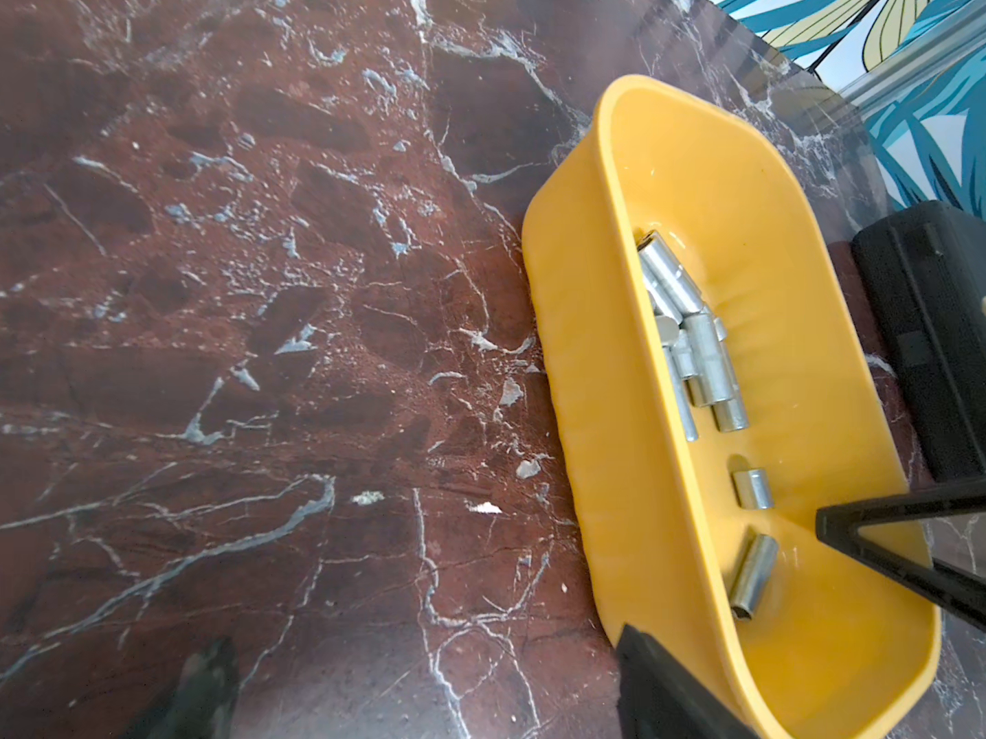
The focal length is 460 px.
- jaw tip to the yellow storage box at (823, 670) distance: 208mm
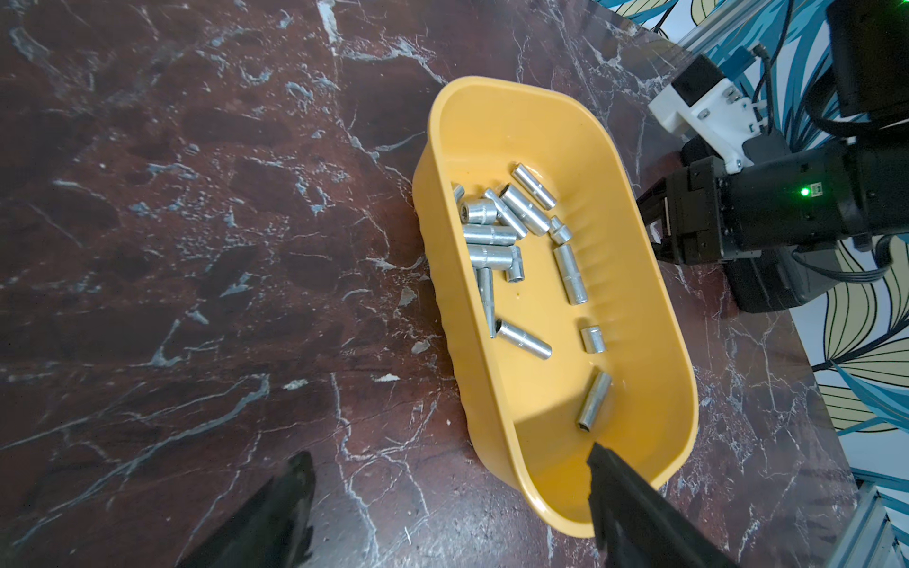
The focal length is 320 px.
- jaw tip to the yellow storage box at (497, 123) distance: 212mm
